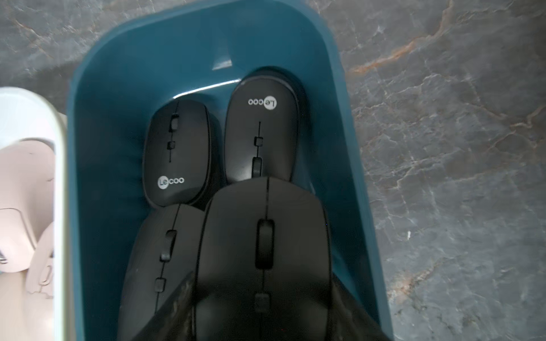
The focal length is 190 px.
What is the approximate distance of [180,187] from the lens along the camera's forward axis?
138mm

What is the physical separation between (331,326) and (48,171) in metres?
0.25

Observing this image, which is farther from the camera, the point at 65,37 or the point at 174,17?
the point at 65,37

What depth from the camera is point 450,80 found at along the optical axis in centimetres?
15.8

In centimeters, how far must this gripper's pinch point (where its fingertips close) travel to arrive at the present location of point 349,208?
5.7

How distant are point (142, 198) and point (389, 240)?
0.20 metres

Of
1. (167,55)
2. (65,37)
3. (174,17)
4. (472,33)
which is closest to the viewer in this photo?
(174,17)

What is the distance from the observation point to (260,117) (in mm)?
137

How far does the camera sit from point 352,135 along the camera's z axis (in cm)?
9.7

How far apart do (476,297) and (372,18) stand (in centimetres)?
22.5

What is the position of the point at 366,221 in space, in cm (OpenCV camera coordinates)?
(5.0, 2.3, 9.3)

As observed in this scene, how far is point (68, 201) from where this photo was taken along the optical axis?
4.47 inches

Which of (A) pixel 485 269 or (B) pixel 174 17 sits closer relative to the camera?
(B) pixel 174 17

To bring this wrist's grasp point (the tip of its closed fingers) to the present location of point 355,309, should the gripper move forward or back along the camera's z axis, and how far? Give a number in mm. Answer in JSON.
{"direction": "back", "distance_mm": 26}

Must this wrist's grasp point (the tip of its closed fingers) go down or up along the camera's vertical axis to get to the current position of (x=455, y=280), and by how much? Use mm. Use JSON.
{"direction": "down", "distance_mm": 28}

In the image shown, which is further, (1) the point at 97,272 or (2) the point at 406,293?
(2) the point at 406,293

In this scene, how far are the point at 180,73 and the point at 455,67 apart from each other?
0.23m

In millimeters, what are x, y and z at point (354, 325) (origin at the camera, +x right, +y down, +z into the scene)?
(31, 49, 65)

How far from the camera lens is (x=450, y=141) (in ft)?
0.51

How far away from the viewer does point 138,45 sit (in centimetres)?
12.5

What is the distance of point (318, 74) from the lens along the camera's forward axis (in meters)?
0.12

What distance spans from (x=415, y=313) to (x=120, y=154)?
0.25 meters

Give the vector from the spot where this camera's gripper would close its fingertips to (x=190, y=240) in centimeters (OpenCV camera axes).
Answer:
(-4.4, -1.1, 2.0)

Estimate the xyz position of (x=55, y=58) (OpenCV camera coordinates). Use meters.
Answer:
(-0.218, -0.111, 0.201)

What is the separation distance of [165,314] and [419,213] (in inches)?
7.13

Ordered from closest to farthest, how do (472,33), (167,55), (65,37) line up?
1. (167,55)
2. (472,33)
3. (65,37)

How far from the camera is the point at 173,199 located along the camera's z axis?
0.14m
